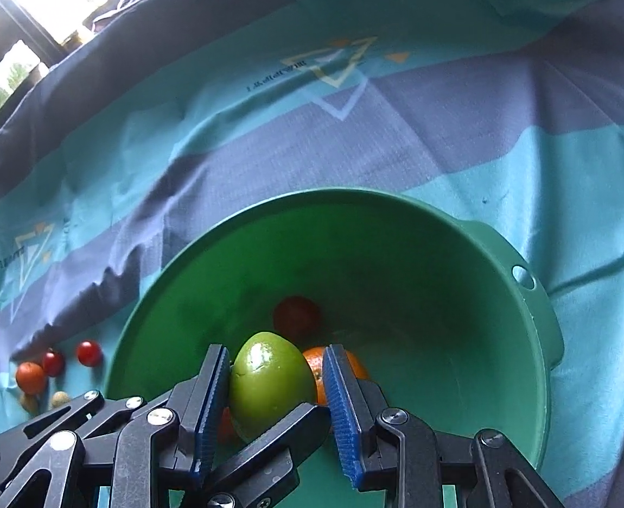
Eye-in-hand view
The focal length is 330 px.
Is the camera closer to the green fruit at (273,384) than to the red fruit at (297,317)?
yep
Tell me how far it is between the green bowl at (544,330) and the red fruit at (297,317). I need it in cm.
13.8 cm
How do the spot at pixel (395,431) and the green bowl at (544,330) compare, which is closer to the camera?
the spot at pixel (395,431)
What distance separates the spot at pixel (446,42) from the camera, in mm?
340 mm
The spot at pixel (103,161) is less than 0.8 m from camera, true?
yep
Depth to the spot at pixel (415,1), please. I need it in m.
0.351 m
